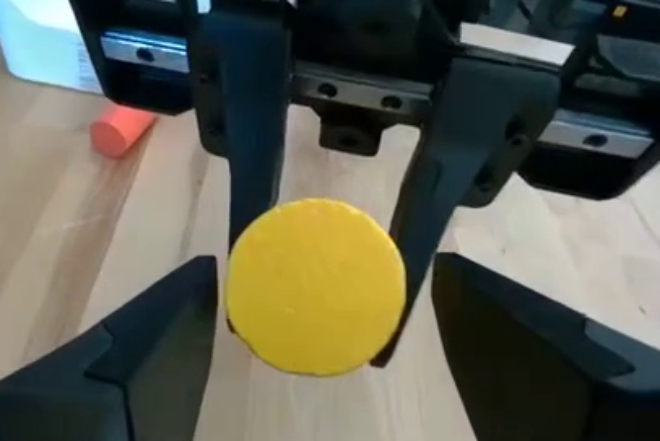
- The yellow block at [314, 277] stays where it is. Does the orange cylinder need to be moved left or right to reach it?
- Right.
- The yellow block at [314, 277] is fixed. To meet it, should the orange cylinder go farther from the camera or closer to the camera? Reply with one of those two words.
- Closer.
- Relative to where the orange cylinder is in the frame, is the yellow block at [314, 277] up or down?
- Down.
